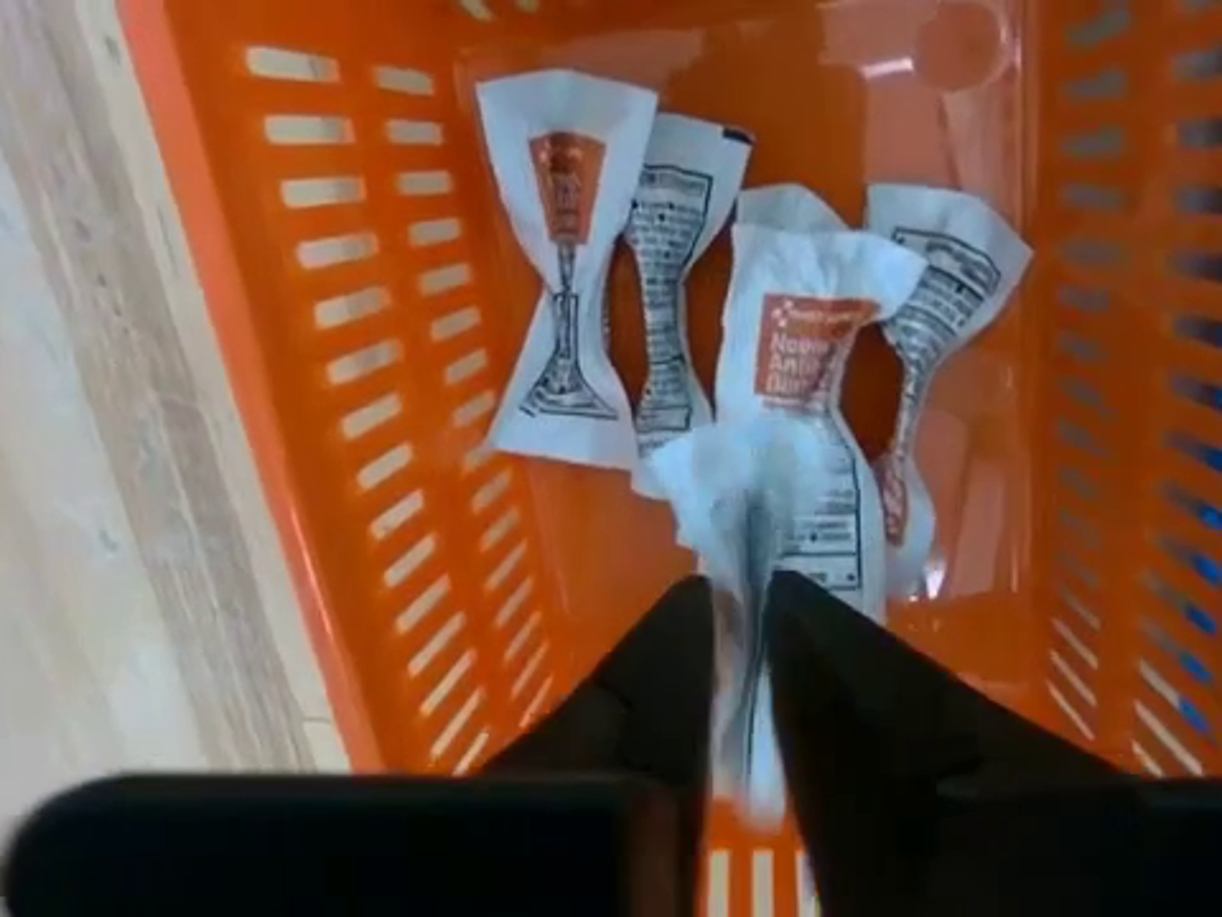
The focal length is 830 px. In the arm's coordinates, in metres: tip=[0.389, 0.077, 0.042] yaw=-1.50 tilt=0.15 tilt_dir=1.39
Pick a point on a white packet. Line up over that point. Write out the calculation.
White packet: at (785, 431)
Spot straight below the gripper: (739, 558)
Gap right in the picture ≈ 0.006 m
Gap up in the picture ≈ 0.018 m
Picture right, in the arm's axes = (cos(yaw), sin(yaw)) = (cos(-1.50), sin(-1.50)) = (0.071, -0.997)
Picture up, in the arm's axes = (-sin(yaw), cos(yaw)) = (0.997, 0.071)
Move = gap right × picture right + gap up × picture up = 0.006 × (0.071, -0.997) + 0.018 × (0.997, 0.071) = (0.018, -0.005) m
New position = tip + move = (0.389, 0.077) + (0.018, -0.005) = (0.407, 0.072) m
Length of the move = √(0.018² + (-0.005)²) = 0.019 m
Lined up before the move (within 0.02 m)? 0.019 < 0.02, so yes
